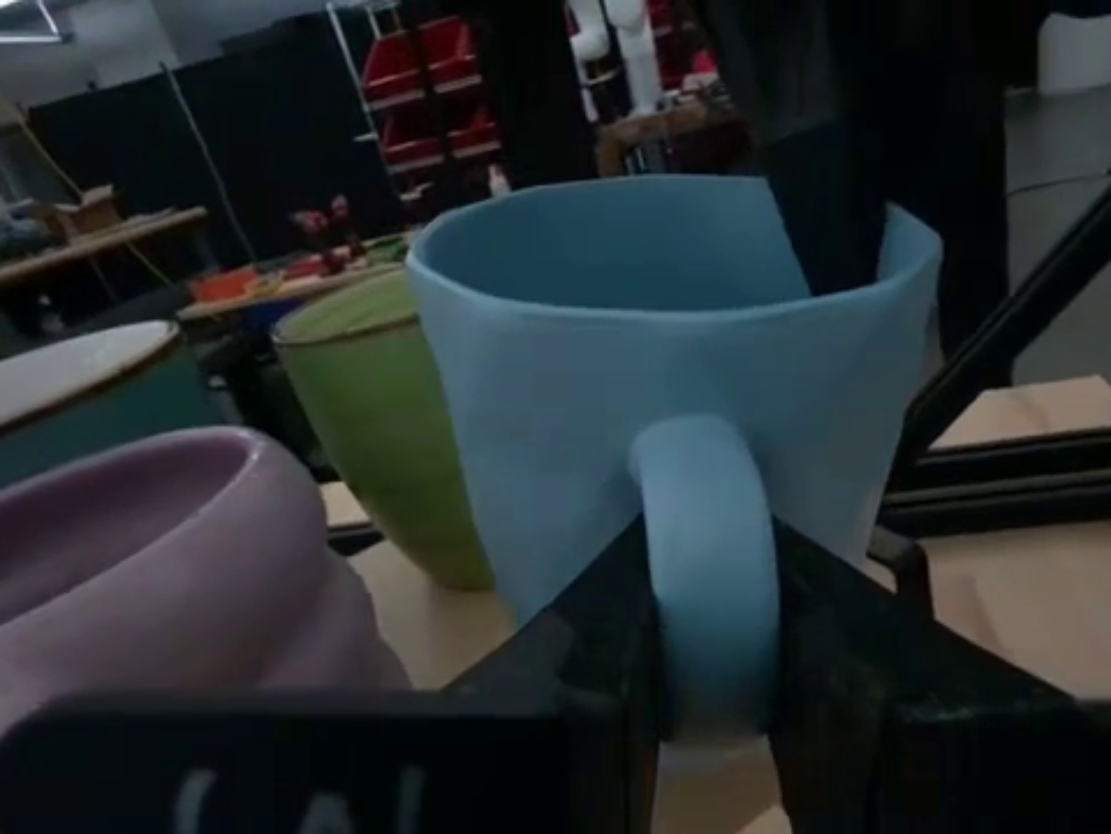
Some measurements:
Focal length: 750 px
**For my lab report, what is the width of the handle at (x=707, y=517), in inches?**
0.5 inches

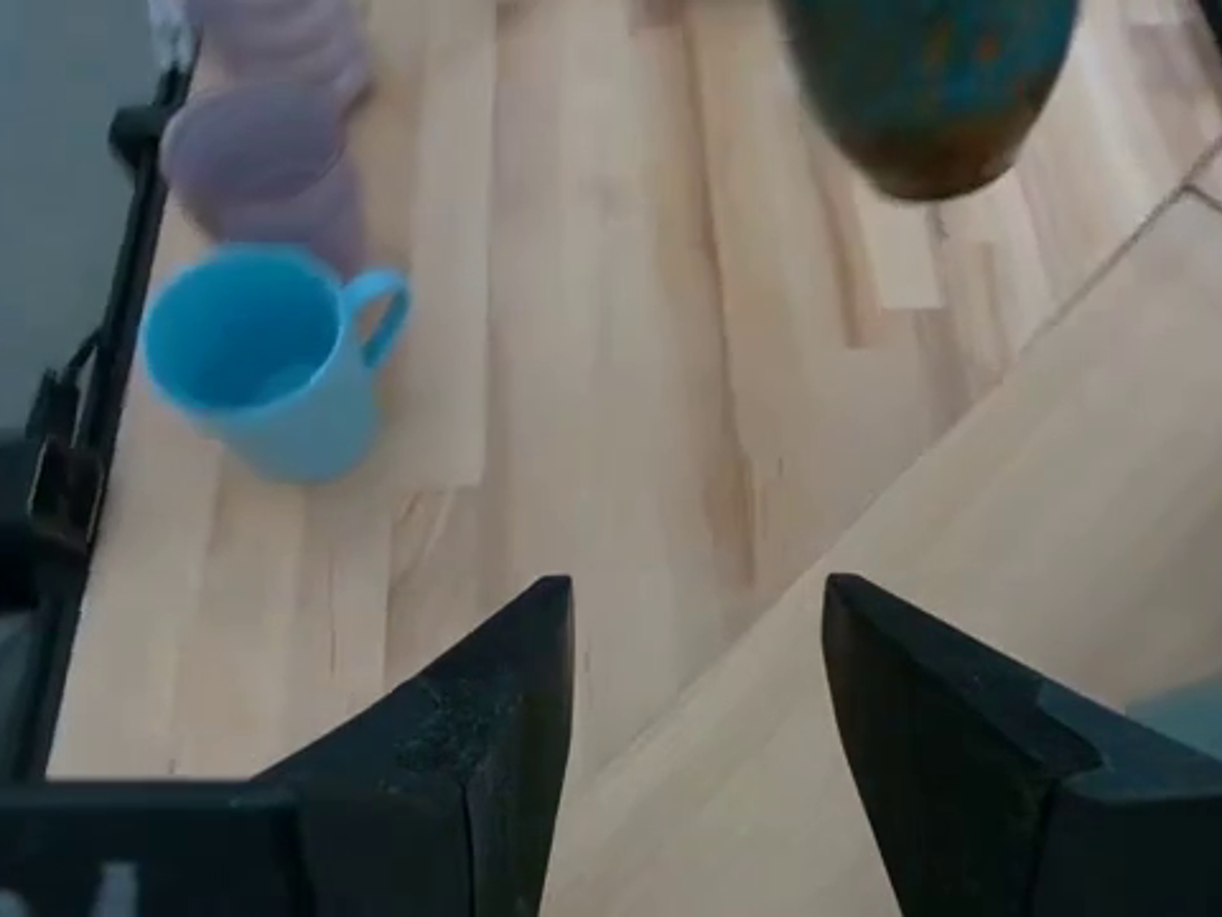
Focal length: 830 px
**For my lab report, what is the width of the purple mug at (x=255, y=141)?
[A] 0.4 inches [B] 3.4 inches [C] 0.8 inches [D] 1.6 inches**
[B]

